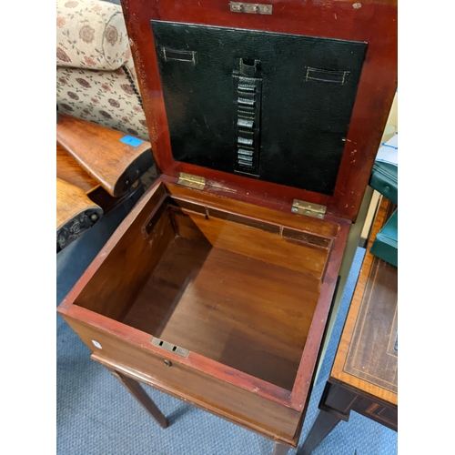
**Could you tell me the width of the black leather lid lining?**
The black leather lid lining: about 31.9 centimeters.

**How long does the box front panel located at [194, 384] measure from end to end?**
Approximately 42.1 centimeters.

